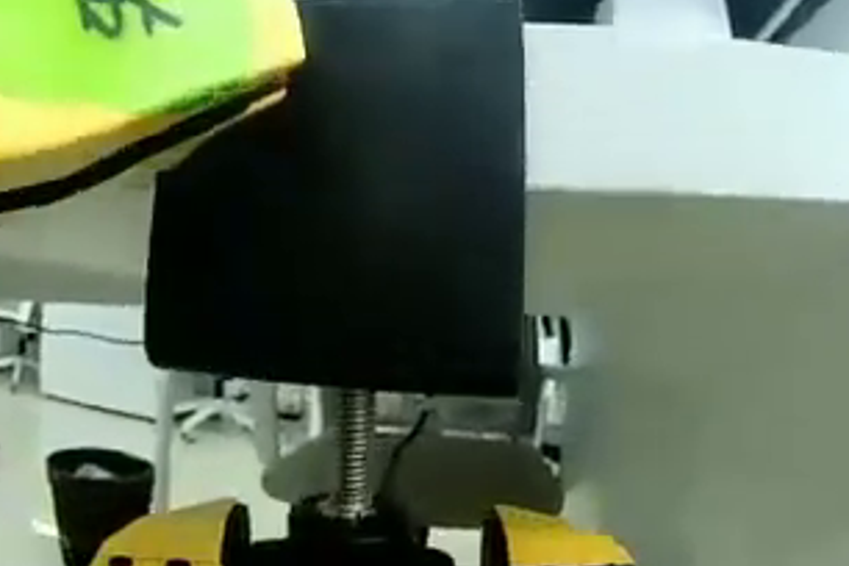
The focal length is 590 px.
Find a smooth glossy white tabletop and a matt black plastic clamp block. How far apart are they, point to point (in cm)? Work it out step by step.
Smooth glossy white tabletop: at (792, 115), depth ~ 6.9 cm
Matt black plastic clamp block: at (353, 198), depth ~ 7.3 cm
Offset in the image plane ~ 6.6 cm
Depth offset = 7.3 - 6.9 = 0.4 cm
Total distance = sqrt(offset in the image plane**2 + depth offset**2) = sqrt(6.6**2 + 0.4**2) = 6.6 cm
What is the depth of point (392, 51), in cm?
7.5
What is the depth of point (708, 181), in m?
0.070
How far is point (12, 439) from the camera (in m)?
1.567
